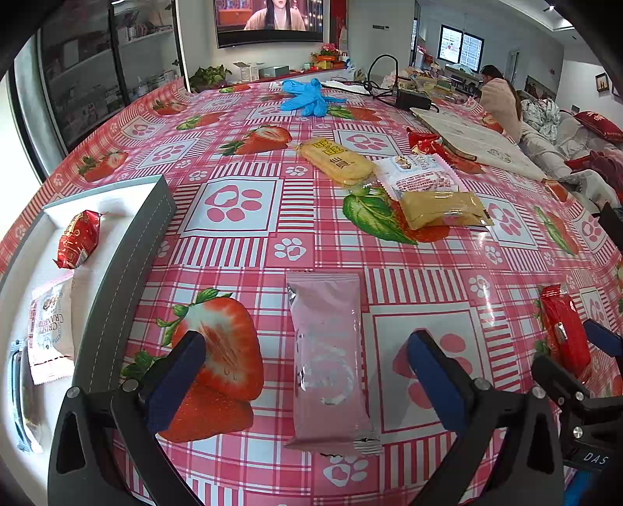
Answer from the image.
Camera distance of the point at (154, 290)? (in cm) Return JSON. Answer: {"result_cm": 12.8}
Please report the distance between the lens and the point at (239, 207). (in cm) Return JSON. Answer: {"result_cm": 17.2}
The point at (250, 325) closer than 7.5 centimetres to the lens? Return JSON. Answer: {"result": false}
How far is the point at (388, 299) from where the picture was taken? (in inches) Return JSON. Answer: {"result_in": 5.0}
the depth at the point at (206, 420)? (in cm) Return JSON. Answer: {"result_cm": 8.7}
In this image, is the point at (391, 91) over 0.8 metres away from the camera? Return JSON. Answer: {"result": false}
